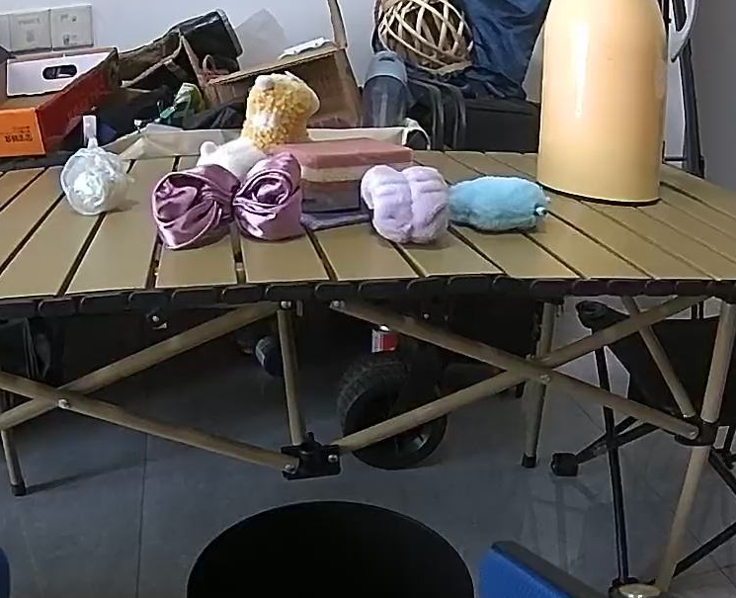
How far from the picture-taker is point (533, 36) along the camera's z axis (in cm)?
138.9

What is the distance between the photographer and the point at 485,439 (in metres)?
1.24

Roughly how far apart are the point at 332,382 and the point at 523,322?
0.39 m

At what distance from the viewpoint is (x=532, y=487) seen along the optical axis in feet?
3.65

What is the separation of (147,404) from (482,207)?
90.6cm

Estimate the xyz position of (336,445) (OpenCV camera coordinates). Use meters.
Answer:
(-0.026, 0.123, 0.613)

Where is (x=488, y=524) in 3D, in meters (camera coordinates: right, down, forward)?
(0.181, 0.320, 1.022)

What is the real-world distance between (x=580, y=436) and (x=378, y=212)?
86.5cm

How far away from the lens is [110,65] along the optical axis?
1.16 meters

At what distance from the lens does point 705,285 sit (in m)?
0.52

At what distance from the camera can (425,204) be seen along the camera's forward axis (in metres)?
0.54

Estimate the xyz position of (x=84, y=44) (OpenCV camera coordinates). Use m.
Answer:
(-0.562, -0.535, 1.371)

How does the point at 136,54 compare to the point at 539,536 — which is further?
the point at 136,54

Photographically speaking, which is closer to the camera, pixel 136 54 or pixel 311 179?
pixel 311 179

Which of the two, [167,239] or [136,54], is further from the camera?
[136,54]

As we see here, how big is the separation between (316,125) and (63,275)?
2.294ft

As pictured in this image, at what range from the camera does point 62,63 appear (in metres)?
1.20

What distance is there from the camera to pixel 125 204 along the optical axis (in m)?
0.69

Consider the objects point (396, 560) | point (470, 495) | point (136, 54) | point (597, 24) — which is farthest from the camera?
point (136, 54)

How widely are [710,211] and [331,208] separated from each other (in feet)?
1.48

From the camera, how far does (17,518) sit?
963 mm

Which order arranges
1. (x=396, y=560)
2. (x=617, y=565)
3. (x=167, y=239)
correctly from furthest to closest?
(x=617, y=565) → (x=396, y=560) → (x=167, y=239)

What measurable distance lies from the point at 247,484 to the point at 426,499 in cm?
27.5
